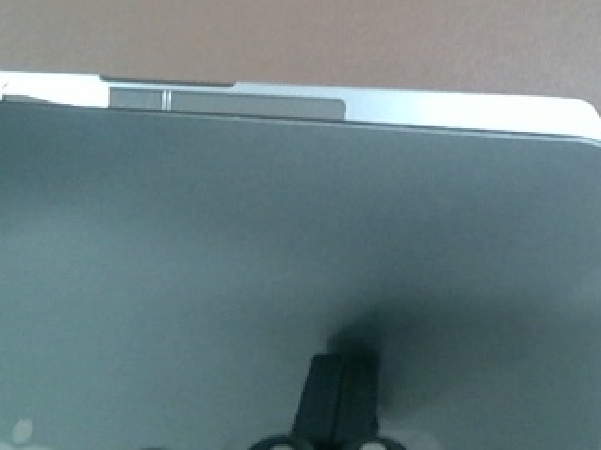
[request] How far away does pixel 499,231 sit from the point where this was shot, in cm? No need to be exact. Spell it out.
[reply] fifteen centimetres
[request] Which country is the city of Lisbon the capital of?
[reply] Portugal
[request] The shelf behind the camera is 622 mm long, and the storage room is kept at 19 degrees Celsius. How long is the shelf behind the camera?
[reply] 622 mm
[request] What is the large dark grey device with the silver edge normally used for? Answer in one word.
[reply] Computing
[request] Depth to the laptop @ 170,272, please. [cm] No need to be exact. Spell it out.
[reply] seventeen centimetres
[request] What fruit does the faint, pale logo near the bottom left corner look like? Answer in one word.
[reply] Apple
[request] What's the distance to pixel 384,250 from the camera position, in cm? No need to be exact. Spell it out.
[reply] sixteen centimetres
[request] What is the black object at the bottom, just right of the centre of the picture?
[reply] The gripper's fingers
